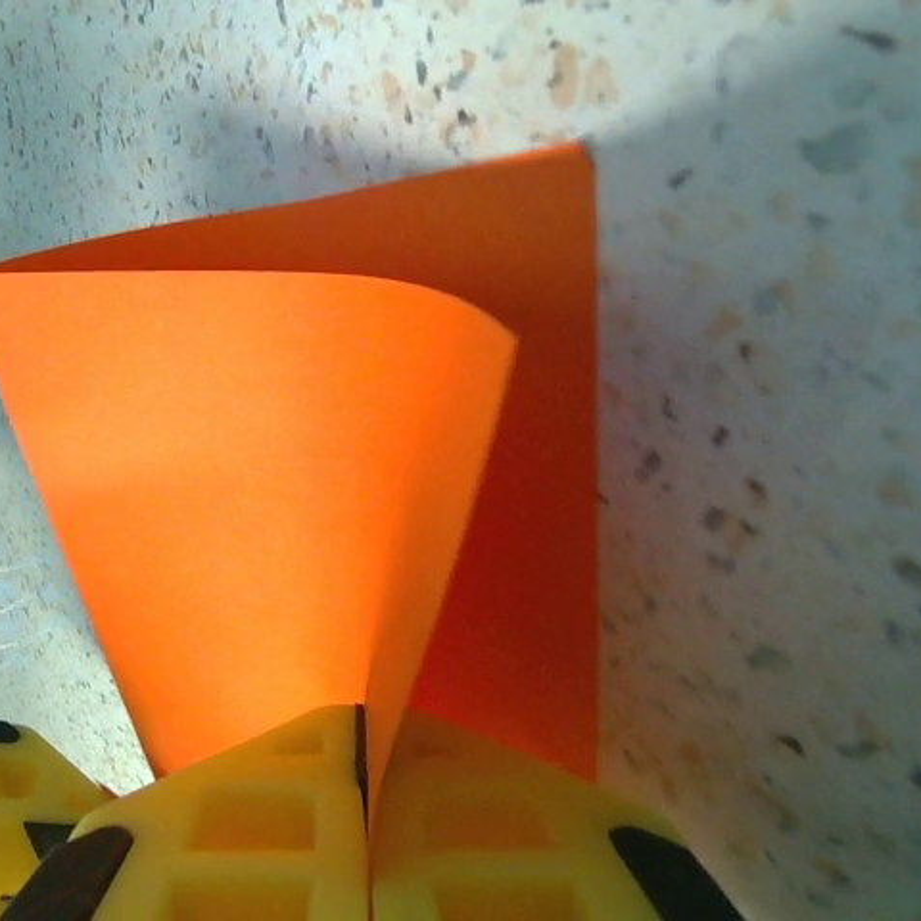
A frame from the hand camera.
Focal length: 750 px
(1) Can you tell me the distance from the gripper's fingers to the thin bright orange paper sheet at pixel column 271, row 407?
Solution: 4.6cm
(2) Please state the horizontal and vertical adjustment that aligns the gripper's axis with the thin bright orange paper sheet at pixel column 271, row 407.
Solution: 1.3cm left; 3.4cm up
